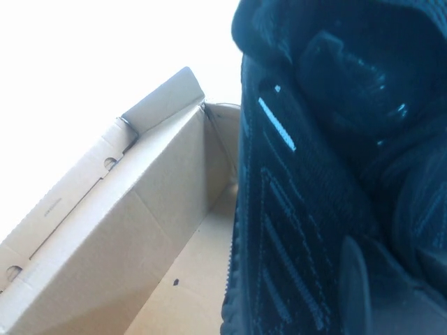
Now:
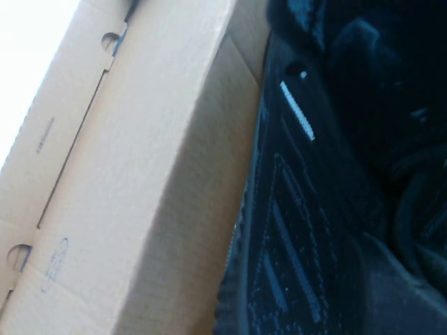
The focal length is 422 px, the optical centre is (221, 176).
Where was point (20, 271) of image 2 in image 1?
[11, 281]
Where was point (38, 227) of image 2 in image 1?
[30, 259]
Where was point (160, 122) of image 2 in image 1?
[94, 218]
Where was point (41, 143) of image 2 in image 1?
[49, 211]
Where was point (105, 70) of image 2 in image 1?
[100, 178]
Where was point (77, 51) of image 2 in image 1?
[87, 164]
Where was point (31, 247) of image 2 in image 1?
[21, 269]
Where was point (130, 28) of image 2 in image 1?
[125, 156]
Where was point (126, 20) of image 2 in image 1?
[123, 152]
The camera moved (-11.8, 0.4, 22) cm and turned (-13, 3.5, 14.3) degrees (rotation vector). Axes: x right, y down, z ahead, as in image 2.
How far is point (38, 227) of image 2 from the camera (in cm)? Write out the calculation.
Match in image 1: (30, 259)
Lens distortion: small
Without the rotation = (30, 259) rotated by (13, -3.5, -14.3) degrees = (20, 212)
Shift in x = 20 - 38 = -18 px
Pixels from centre = 20 - 221 = -201 px
Depth = (focal length × move right - pixels from centre × move ahead) / shift = (422 × (-11.8) - (-201) × 22) / (-18) = (-4979.6 - (-4422)) / (-18) = -557.6 / (-18) = 31.0 cm
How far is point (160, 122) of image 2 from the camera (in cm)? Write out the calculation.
Match in image 1: (94, 218)
Lens distortion: small
Without the rotation = (94, 218) rotated by (13, -3.5, -14.3) degrees = (69, 157)
Shift in x = 69 - 160 = -91 px
Pixels from centre = 69 - 221 = -152 px
Depth = (focal length × move right - pixels from centre × move ahead) / shift = (422 × (-11.8) - (-152) × 22) / (-91) = (-4979.6 - (-3344)) / (-91) = -1635.6 / (-91) = 18.0 cm
